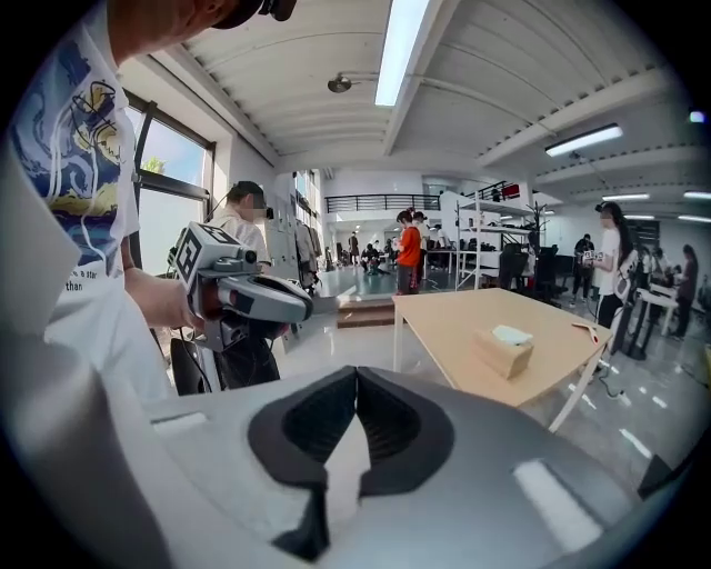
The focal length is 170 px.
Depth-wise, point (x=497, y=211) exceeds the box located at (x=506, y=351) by 2.2 metres.
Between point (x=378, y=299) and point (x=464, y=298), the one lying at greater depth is point (x=378, y=299).
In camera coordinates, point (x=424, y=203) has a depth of 4.9 metres.
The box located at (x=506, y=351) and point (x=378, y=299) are 2.5 metres apart.
